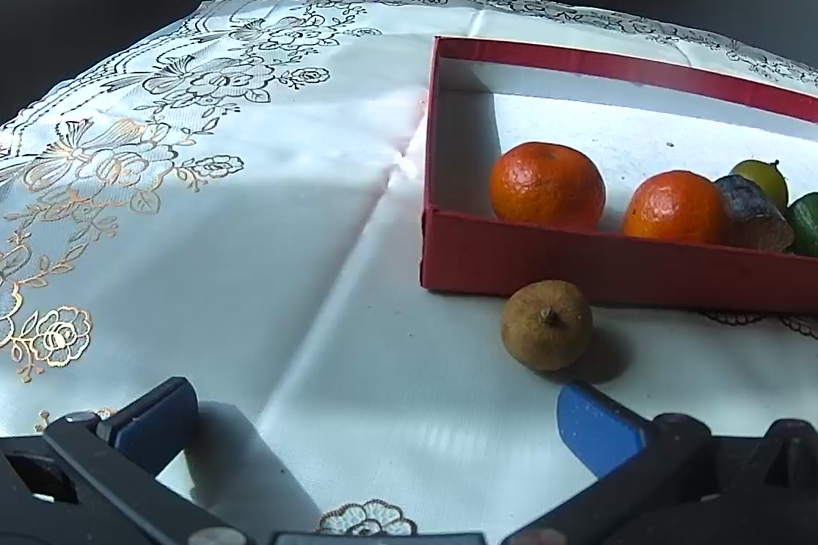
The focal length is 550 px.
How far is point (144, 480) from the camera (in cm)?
7.5
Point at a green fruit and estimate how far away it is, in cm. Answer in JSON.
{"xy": [753, 170], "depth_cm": 20.8}
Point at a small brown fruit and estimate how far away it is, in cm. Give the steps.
Pixel: (546, 326)
Edges: (542, 281), (550, 371)
Span in pixels = sqrt((550 - 542)^2 + (371 - 281)^2) = 90 px
Real span ≈ 2.7 cm
Depth = focal length * real span / span in pixels = 550 * 2.7 / 90 = 16.5 cm
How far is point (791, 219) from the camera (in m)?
0.200
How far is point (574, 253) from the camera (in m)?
0.168
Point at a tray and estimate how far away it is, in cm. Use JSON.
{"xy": [640, 117], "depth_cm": 30.2}
